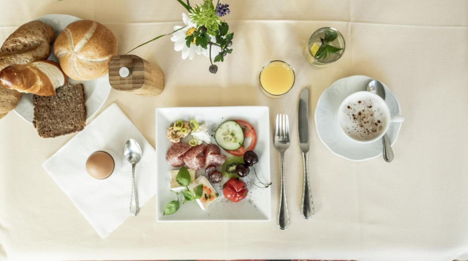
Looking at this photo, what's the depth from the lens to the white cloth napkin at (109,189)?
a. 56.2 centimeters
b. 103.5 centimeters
a
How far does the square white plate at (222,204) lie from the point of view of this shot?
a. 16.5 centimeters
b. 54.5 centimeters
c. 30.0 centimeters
b
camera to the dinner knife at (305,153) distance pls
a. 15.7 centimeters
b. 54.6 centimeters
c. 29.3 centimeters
b
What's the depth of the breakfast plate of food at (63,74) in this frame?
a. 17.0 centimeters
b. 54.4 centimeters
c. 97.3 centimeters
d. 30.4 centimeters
b
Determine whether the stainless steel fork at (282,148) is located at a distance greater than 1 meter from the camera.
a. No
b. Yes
a
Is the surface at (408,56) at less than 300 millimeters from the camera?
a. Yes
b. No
b
